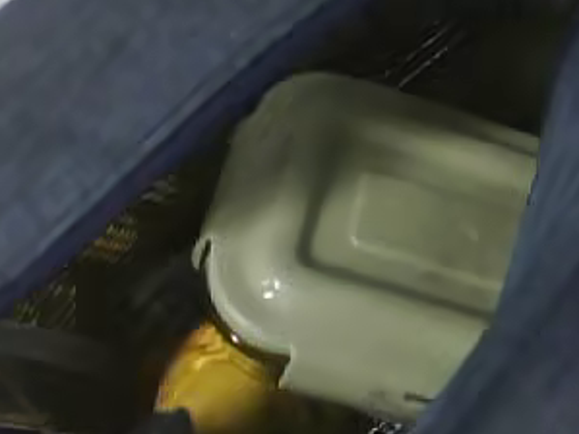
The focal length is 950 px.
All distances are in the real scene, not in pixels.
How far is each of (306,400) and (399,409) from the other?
2.7 centimetres

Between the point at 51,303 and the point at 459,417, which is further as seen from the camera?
the point at 51,303

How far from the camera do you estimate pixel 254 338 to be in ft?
0.84

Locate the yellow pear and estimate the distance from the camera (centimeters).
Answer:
[213,386], 26.4 centimeters

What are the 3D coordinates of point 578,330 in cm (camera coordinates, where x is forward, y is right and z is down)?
(17.6, 5.5, 2.2)

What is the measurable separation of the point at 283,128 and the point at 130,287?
8.9cm

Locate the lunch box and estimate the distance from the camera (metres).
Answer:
[378, 243], 0.270 metres

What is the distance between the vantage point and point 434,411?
0.575ft

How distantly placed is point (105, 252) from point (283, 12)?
0.14 meters

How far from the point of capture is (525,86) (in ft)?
1.09

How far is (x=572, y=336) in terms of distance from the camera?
175mm

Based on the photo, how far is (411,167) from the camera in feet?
0.94

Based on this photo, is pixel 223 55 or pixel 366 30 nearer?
pixel 223 55

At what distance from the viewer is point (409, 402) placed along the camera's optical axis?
0.26 m

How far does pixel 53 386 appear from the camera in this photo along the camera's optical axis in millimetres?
306

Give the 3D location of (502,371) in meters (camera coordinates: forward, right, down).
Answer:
(0.171, 0.039, 0.028)

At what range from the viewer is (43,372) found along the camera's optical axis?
30.5cm

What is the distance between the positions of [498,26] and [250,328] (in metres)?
0.16
